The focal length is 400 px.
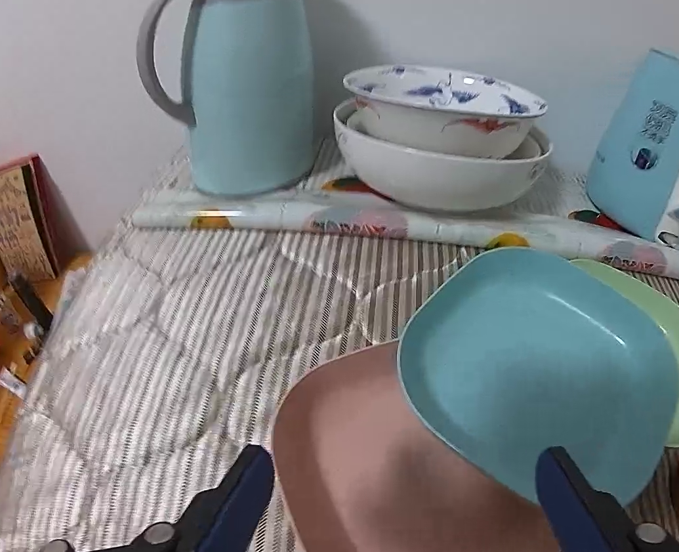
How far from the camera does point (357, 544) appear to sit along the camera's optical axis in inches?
6.40

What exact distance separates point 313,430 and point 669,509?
227mm

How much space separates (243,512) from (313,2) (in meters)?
0.45

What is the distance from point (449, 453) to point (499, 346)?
0.210 ft

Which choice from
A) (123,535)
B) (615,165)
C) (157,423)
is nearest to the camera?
(123,535)

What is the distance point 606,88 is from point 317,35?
33.4 cm

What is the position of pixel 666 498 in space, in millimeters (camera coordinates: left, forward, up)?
(-199, 158, -131)

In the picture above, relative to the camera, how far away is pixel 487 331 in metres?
0.21

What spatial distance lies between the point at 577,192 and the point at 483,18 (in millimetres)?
225

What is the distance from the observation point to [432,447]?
19.4 cm

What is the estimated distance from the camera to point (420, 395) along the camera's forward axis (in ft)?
0.58

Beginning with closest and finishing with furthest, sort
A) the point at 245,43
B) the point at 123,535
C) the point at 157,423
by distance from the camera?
the point at 123,535 → the point at 157,423 → the point at 245,43

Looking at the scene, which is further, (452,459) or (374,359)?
(374,359)

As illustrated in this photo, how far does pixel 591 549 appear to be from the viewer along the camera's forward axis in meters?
0.06

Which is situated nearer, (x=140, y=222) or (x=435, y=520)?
(x=435, y=520)

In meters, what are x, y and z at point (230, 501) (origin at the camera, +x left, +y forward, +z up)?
(0.026, 0.078, -0.049)

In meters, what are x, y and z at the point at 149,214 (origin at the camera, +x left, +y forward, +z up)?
(0.174, 0.338, 0.061)

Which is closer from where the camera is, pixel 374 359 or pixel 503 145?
pixel 374 359

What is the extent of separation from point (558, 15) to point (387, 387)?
16.67 inches

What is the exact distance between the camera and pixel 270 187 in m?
0.37

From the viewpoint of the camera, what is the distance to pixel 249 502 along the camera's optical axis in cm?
8.6

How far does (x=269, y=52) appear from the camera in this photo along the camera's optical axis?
0.964 feet

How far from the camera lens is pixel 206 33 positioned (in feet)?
0.90
